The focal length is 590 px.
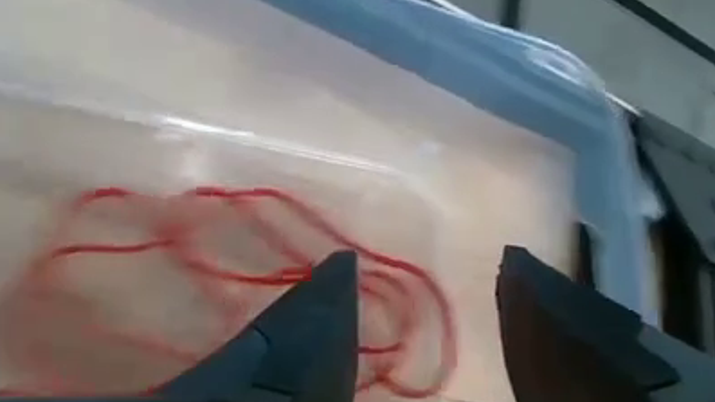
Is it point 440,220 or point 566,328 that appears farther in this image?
point 440,220

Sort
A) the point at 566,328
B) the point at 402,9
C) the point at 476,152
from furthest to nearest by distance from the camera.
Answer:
the point at 476,152
the point at 402,9
the point at 566,328

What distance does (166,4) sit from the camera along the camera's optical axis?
194 mm

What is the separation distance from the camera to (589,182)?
9.96 inches

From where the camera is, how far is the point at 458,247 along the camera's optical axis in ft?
0.717

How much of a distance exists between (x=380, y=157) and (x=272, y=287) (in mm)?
63

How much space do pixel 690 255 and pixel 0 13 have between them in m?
0.274

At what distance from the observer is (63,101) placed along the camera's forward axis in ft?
0.562

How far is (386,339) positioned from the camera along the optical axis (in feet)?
0.641

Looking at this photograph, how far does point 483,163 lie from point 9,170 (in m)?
0.163

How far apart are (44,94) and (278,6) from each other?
0.276ft

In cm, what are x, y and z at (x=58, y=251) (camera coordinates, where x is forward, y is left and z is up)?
(16.1, 8.0, -1.3)

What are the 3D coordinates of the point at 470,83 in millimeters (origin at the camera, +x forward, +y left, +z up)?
(235, -46, 48)

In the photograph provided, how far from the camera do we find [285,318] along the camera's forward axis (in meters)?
0.076

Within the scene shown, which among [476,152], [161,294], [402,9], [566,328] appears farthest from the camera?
[476,152]

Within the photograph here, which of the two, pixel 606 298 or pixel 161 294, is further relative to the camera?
pixel 161 294

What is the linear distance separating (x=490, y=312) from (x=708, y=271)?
0.360 ft

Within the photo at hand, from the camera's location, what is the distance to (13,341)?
151 millimetres

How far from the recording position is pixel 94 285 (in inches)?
6.38

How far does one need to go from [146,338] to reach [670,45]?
2.118 metres

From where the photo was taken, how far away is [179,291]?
0.171 metres

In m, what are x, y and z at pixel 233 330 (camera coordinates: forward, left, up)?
(0.174, 0.036, -0.038)

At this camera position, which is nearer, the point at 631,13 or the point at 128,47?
the point at 128,47
